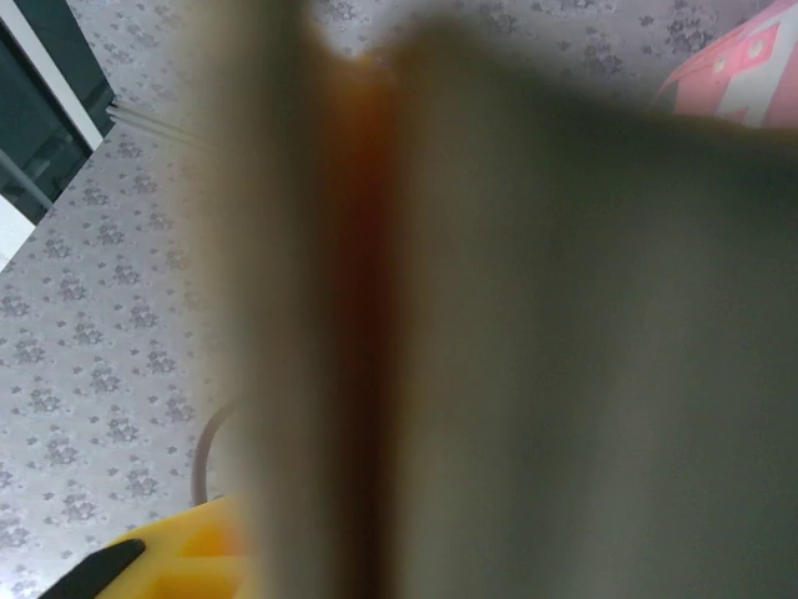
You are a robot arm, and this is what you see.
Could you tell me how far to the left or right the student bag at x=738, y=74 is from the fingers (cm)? Right by 25.1 centimetres.
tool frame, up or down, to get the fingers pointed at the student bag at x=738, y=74 Up.
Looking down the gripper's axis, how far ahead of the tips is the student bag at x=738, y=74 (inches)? Roughly 12.8 inches.
